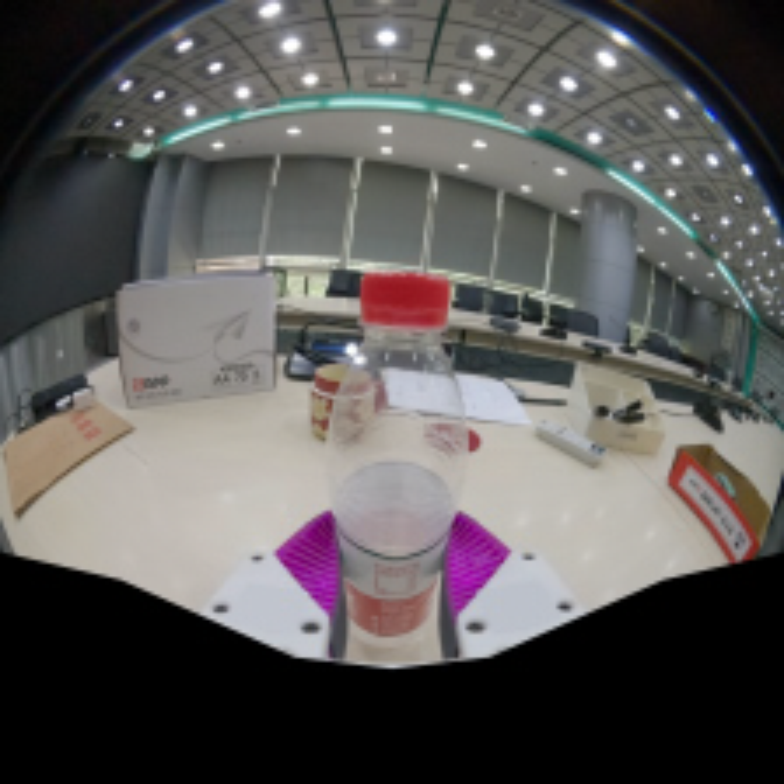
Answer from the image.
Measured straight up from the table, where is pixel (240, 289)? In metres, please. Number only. 0.197
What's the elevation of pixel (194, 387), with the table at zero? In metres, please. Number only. 0.028
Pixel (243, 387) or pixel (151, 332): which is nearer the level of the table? pixel (243, 387)
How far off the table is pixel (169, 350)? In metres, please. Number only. 0.100
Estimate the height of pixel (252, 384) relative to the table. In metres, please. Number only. 0.019
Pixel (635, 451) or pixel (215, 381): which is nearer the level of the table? pixel (635, 451)
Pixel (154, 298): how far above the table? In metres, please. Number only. 0.194
